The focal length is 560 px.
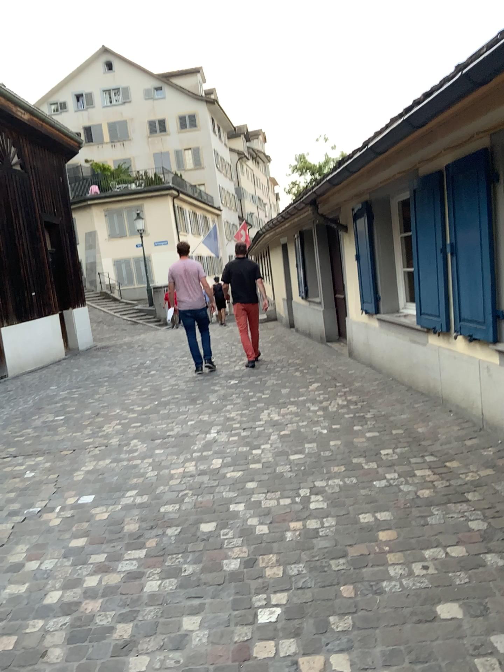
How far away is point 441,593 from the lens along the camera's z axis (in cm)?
225

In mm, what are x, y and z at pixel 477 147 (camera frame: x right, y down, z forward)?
(1407, -1171, 3510)

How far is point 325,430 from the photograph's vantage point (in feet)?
14.5

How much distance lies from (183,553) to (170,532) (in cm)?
26

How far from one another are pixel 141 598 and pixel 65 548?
724 mm

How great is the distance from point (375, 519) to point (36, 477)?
2.53 meters

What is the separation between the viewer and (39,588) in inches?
104

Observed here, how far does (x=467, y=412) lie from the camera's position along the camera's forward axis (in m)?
4.28

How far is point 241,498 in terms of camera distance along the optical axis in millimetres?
3346

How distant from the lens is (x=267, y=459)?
3.94m

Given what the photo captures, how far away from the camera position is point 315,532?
2.83 meters

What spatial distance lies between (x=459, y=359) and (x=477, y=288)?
75 centimetres

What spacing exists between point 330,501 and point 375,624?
41.5 inches

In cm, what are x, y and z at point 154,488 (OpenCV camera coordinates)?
(-64, 101, 366)

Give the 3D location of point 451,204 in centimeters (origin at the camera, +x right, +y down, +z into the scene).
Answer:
(144, -94, 407)

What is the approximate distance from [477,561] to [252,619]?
101 cm

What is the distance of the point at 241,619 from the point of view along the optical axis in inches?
88.4

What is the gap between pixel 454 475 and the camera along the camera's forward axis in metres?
3.30
